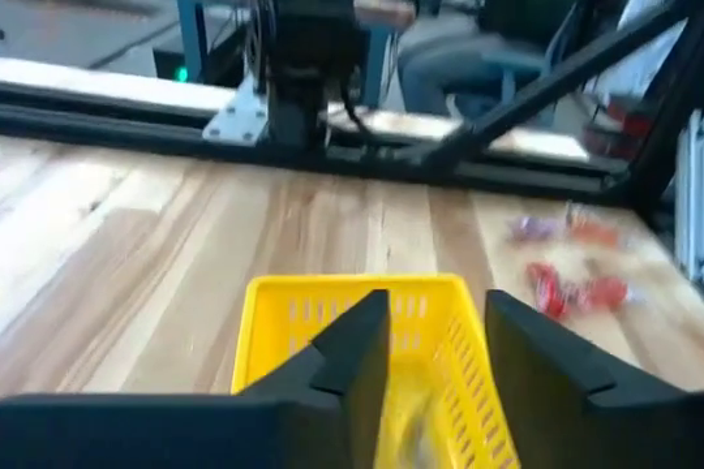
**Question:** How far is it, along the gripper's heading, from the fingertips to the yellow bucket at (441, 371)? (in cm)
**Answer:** 9.5 centimeters

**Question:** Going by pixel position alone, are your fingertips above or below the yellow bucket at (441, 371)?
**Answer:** Above

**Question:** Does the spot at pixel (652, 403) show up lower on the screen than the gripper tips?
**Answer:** Yes

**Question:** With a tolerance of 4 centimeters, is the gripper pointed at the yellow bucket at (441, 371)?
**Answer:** No

